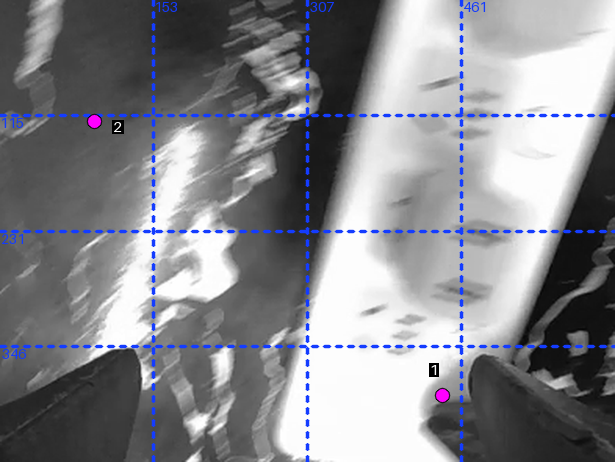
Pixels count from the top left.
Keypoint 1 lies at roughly twenty-three centimetres from the camera.
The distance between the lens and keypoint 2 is twenty-five centimetres.
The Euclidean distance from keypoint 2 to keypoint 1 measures seventeen centimetres.
